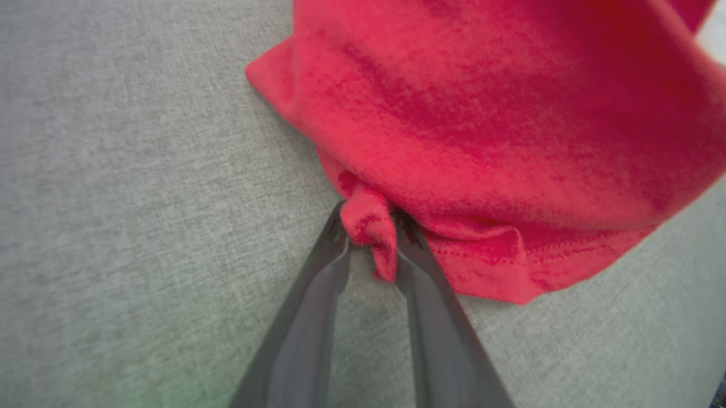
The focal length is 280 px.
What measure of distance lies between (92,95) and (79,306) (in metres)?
0.069

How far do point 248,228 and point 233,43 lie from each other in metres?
0.082

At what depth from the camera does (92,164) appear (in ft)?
0.263

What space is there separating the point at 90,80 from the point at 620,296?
0.228 m

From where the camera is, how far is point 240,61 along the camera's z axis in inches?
4.37

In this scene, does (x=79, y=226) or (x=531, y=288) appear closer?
(x=79, y=226)

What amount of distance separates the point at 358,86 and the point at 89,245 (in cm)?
8.6

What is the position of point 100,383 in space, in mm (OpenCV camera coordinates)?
(-62, 45, 62)

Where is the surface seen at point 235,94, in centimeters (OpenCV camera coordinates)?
(-4.8, -3.8, 10.3)

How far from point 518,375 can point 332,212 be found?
0.084 meters

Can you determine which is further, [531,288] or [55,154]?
[531,288]

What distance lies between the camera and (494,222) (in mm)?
92

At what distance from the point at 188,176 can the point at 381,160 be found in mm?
60

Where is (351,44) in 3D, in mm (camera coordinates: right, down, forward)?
(-3, -42, 77)

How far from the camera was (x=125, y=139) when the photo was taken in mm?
86

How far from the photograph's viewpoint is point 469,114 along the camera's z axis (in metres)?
0.081

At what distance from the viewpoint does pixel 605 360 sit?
105 millimetres

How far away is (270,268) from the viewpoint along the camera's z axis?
81 millimetres

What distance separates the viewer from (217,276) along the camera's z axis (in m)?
0.077

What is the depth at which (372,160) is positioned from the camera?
8.3 centimetres
